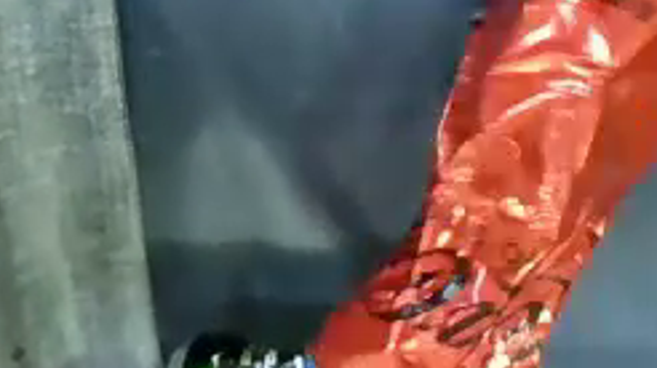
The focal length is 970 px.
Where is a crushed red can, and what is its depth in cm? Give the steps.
Position in the image: (586, 49)
Edge pixels: (437, 156), (599, 236)
Apparent span = √((599 - 437)² + (236 - 156)²) = 181 px
True span ≈ 4.3 cm
Distance from the camera = focal length × true span / apparent span = 970 × 4.3 / 181 = 23.0 cm
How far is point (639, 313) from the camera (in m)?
0.293
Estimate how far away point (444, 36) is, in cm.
25.6
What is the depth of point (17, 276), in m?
0.262
